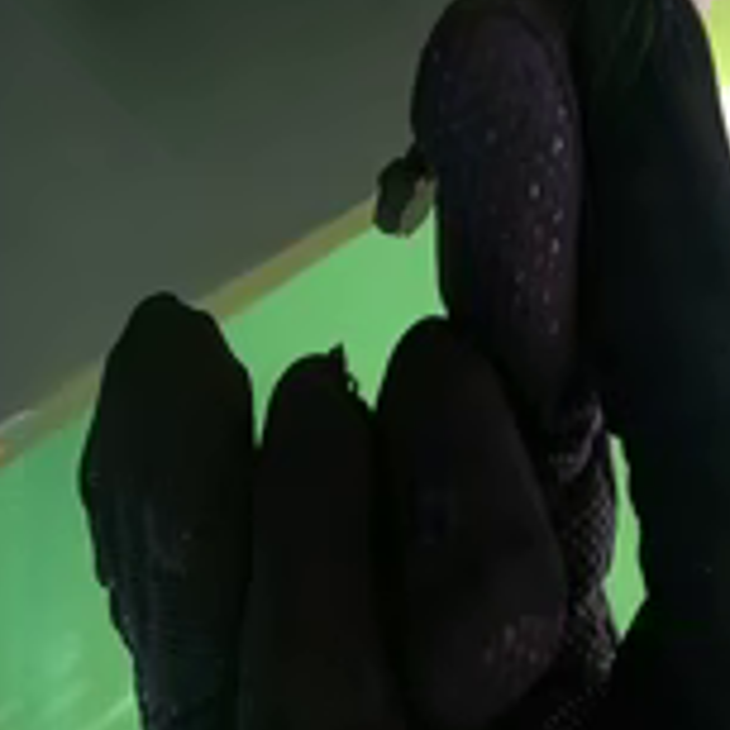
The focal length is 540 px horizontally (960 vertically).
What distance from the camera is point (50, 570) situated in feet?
3.90

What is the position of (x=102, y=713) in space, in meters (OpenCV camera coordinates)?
(-0.570, 0.429, 1.213)

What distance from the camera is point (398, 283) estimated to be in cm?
128.4

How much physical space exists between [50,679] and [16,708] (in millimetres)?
66

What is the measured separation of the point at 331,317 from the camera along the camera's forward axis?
48.41 inches

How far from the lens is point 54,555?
1.19 m

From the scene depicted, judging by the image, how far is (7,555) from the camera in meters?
1.17

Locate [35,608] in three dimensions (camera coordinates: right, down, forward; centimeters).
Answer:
(-69.0, 28.9, 118.4)

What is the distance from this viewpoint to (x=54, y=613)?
119.2cm

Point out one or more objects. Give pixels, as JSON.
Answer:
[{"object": "small dark sprig", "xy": [403, 198]}]

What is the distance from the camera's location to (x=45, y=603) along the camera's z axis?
3.897 feet

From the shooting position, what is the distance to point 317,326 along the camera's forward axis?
3.994 feet
